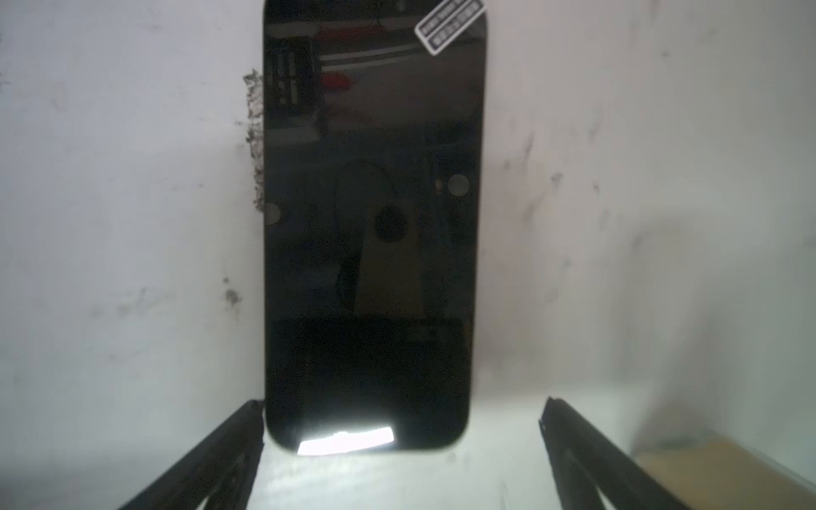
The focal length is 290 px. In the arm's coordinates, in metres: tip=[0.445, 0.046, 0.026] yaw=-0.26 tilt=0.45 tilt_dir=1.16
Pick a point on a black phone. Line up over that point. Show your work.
Black phone: pixel (372, 109)
Going straight down, the gripper lands at: (405, 404)
Offset right in the image: about -0.012 m
Offset up in the image: about 0.094 m
Image right, in the arm's axes = (cos(yaw), sin(yaw)) = (cos(-0.26), sin(-0.26)) = (0.966, -0.257)
Image up, in the arm's axes = (-sin(yaw), cos(yaw)) = (0.257, 0.966)
Move = offset right * image right + offset up * image up = -0.012 * (0.966, -0.257) + 0.094 * (0.257, 0.966) = (0.013, 0.094) m
Goal = tip + move = (0.445, 0.046) + (0.013, 0.094) = (0.458, 0.140) m
Distance to move = sqrt(0.013^2 + 0.094^2) = 0.095 m
Lined up before the move (within 0.02 m)? 0.095 >= 0.02, so no
